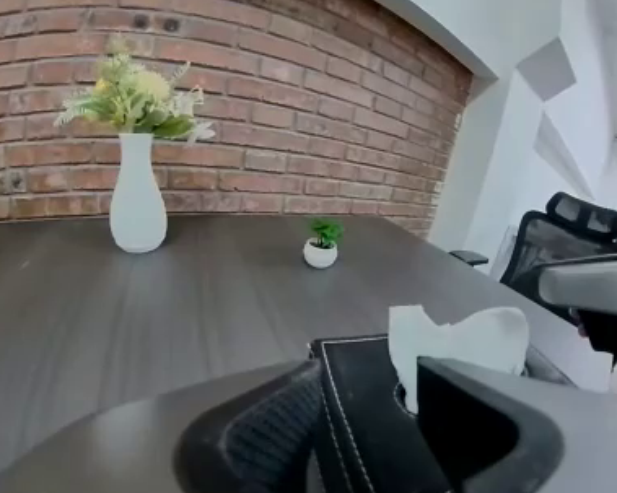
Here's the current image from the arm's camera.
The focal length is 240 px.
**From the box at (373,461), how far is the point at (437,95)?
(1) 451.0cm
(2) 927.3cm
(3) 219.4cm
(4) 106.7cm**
4

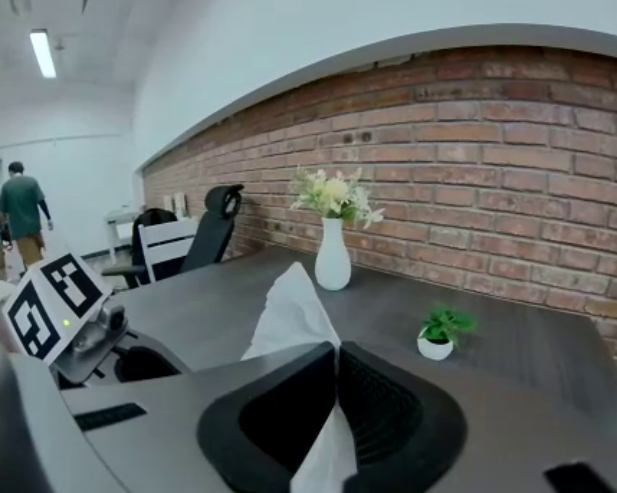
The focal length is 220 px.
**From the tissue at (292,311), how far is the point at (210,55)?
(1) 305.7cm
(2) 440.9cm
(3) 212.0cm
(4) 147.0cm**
4

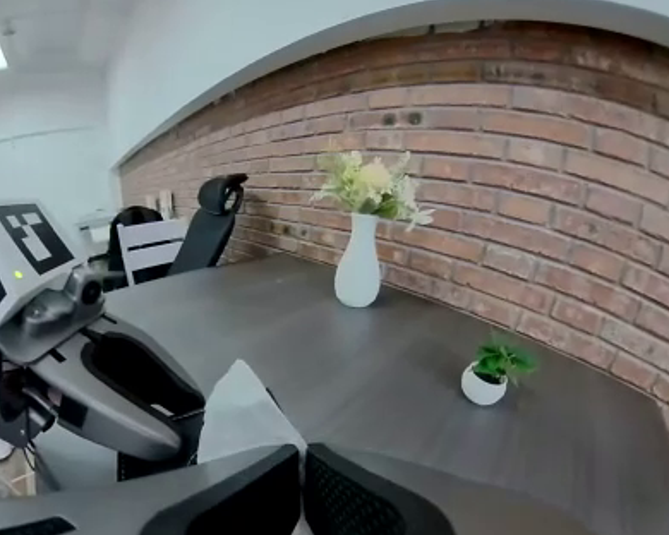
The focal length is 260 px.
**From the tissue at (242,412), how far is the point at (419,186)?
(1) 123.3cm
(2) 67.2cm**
2

